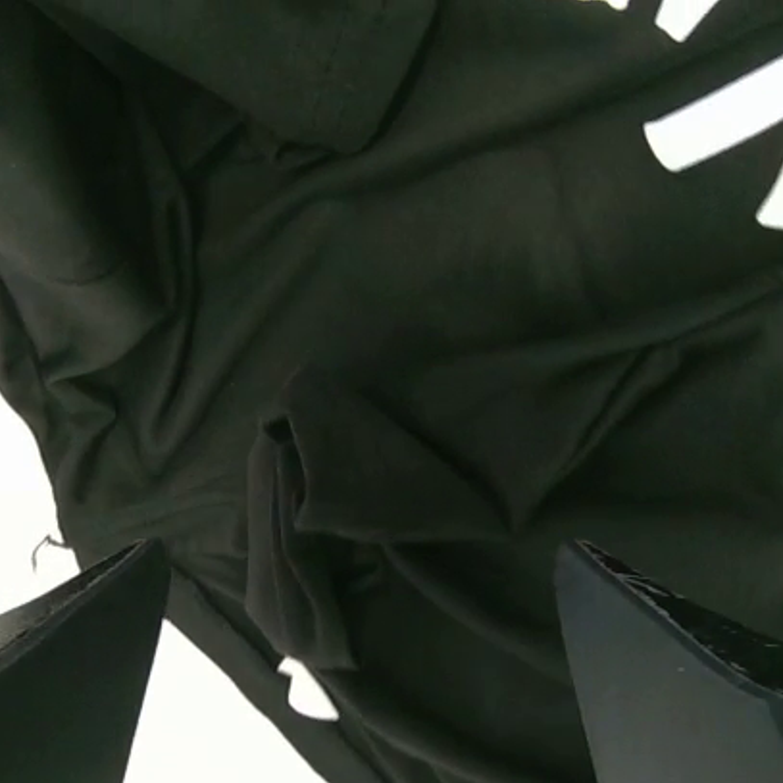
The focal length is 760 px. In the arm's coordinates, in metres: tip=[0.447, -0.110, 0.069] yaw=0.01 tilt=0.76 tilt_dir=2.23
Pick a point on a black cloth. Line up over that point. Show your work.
Black cloth: at (358, 314)
Going straight down, the gripper lands at: (462, 487)
Gap right in the picture ≈ -0.030 m
Gap up in the picture ≈ 0.042 m
Picture right, in the arm's axes = (cos(yaw), sin(yaw)) = (cos(0.01), sin(0.01)) = (1.000, 0.010)
Picture up, in the arm's axes = (-sin(yaw), cos(yaw)) = (-0.010, 1.000)
Move = gap right × picture right + gap up × picture up = -0.030 × (1.000, 0.010) + 0.042 × (-0.010, 1.000) = (-0.030, 0.042) m
Goal = tip + move = (0.447, -0.110) + (-0.030, 0.042) = (0.417, -0.068) m
Length of the move = √((-0.030)² + 0.042²) = 0.052 m
Lined up already (within 0.02 m)? 0.052 ≥ 0.02, so no
